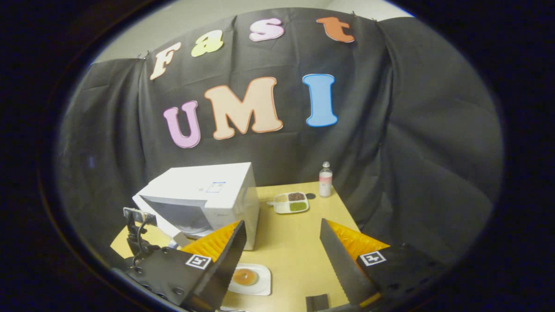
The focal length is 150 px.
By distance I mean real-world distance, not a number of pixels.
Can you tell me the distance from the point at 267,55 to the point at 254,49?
9.1 centimetres

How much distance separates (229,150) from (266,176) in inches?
10.34

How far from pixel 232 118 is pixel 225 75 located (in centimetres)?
27.6

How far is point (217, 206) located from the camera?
0.324 meters

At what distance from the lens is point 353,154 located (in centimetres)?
74.7

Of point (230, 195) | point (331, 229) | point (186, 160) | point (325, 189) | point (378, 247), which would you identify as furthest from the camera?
point (186, 160)

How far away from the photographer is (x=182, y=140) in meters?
0.774

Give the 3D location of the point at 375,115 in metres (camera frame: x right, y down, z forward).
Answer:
(0.513, -0.250, 0.639)

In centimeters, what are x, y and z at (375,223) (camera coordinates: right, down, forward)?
(67.2, 52.2, 75.8)

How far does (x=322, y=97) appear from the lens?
65.2 centimetres

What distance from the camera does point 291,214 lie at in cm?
58.8

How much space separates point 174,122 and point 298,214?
35.42 inches

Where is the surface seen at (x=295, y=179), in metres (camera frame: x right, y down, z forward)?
(0.103, 0.152, 0.834)

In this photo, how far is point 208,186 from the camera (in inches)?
16.47

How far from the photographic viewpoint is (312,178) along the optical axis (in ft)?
2.700

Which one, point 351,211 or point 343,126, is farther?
point 351,211

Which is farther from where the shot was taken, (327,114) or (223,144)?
(223,144)

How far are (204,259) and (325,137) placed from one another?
0.755 meters

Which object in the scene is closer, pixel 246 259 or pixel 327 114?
pixel 246 259

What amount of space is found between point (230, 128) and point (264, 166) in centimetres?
29.7

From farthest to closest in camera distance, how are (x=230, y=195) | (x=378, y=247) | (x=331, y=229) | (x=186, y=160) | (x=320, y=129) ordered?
(x=186, y=160), (x=320, y=129), (x=230, y=195), (x=331, y=229), (x=378, y=247)

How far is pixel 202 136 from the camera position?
0.759m

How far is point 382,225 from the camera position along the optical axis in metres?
0.693
